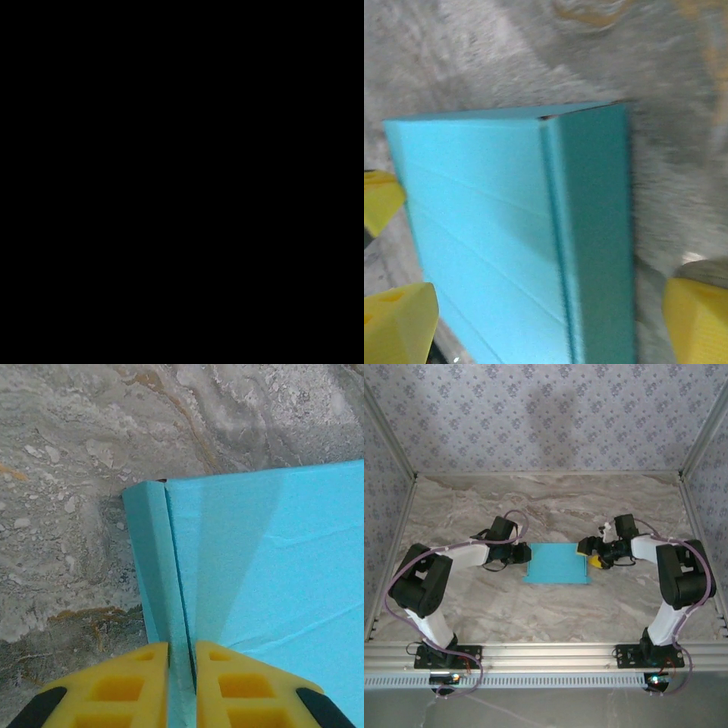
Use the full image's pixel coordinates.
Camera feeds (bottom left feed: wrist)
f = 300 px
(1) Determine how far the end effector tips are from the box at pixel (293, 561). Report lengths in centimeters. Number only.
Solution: 5.4
